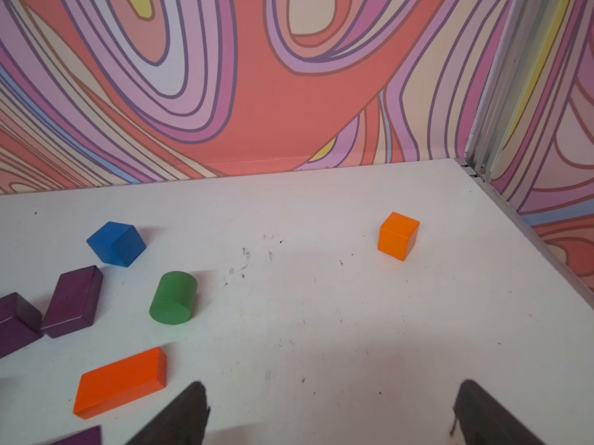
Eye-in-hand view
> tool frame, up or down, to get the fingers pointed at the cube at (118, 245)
down
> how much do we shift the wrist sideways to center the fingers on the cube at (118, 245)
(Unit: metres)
left by 0.210
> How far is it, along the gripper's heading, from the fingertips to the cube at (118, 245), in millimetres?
174
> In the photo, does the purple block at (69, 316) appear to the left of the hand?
yes
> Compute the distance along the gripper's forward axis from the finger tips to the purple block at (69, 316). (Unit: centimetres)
11.0
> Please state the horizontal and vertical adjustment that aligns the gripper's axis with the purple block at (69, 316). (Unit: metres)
left by 0.215, down by 0.062
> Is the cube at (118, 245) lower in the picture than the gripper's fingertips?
no
